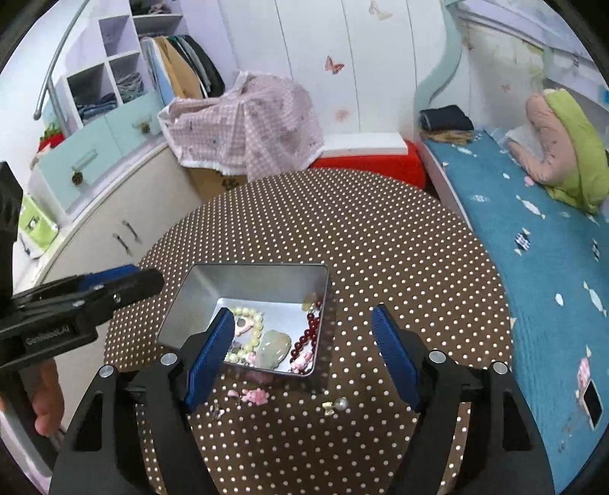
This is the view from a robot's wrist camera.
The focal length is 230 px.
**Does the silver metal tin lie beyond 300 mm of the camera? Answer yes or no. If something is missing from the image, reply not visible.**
No.

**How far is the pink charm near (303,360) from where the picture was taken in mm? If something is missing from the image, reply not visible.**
The camera sees the pink charm near (303,360) at a depth of 199 mm.

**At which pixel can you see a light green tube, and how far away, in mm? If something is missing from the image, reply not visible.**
not visible

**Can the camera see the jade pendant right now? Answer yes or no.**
Yes.

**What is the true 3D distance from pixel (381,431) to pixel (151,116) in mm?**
The vector from pixel (381,431) to pixel (151,116) has a length of 1384 mm.

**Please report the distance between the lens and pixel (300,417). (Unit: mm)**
Along the camera's viewing axis, pixel (300,417) is 169 mm out.

